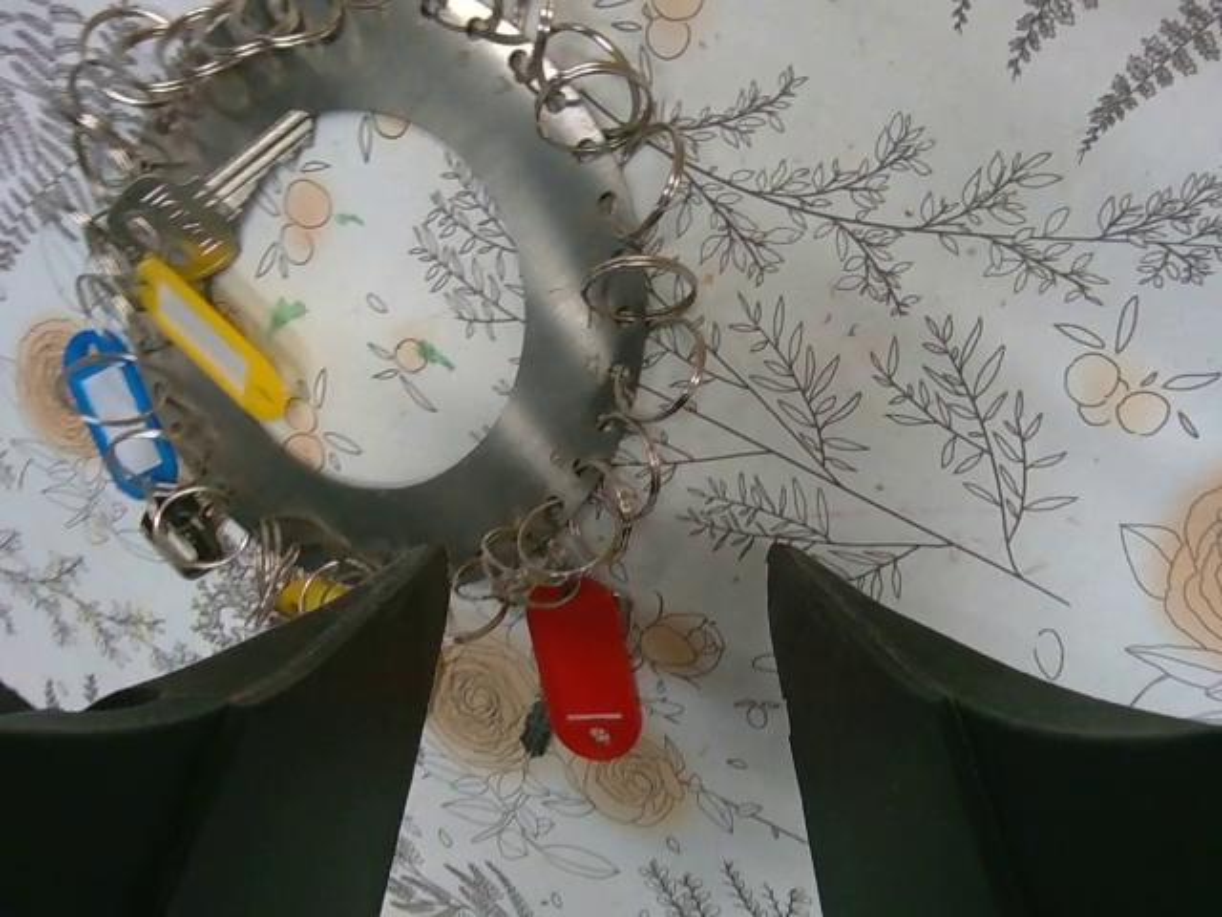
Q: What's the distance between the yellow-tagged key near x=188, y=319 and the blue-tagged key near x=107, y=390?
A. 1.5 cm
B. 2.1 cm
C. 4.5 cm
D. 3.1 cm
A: C
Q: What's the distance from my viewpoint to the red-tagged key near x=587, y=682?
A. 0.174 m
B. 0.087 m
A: A
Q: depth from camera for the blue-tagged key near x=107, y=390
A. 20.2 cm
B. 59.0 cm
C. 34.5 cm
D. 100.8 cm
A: A
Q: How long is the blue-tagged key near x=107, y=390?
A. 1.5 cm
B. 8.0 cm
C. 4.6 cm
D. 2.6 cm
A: C
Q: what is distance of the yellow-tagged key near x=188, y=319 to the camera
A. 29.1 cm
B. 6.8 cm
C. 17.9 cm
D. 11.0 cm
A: C
